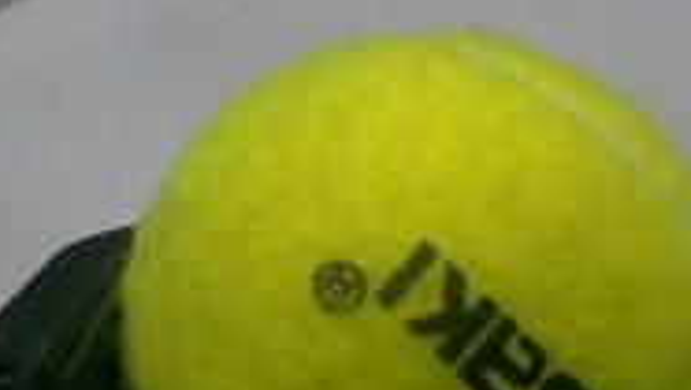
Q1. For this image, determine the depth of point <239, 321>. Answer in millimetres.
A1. Its depth is about 69mm.

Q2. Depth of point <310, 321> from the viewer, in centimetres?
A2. Roughly 6.7cm from the viewpoint.

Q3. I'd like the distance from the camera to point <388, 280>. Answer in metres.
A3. The camera is 0.066m from point <388, 280>.

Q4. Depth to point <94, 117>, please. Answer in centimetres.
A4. I'd estimate 30.0cm.

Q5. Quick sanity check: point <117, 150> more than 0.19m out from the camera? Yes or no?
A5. Yes.

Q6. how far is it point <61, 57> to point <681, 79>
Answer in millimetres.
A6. My estimate is 244mm.

